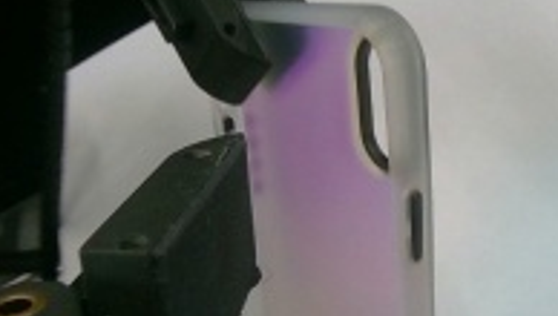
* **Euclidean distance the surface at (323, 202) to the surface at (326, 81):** 2.9 cm
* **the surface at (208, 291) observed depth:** 8.8 cm
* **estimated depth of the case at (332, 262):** 15.2 cm
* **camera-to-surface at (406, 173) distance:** 12.1 cm
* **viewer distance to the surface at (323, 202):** 14.9 cm
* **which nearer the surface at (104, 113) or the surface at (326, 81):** the surface at (326, 81)
